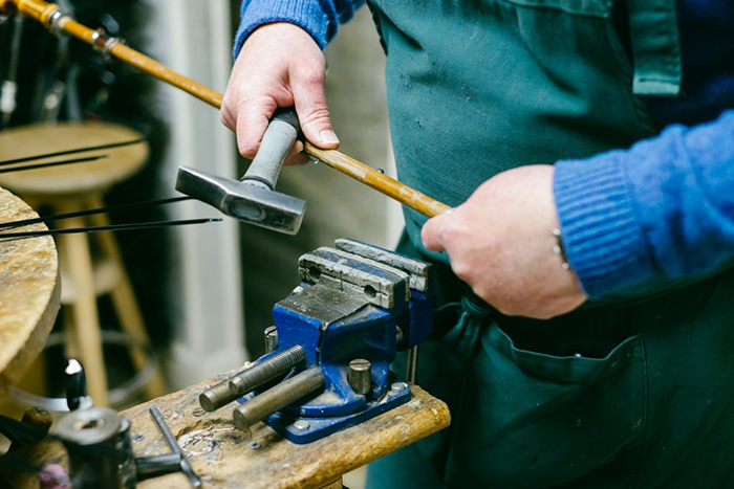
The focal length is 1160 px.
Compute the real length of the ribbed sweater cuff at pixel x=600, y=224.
8.7 centimetres
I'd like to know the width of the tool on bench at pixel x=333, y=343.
11.5 centimetres
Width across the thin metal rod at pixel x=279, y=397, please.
1.6 centimetres
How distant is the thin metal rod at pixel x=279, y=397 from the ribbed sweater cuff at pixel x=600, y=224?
25.2 centimetres
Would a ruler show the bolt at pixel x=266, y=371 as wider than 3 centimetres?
no
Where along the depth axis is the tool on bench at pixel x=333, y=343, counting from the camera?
85.4 centimetres
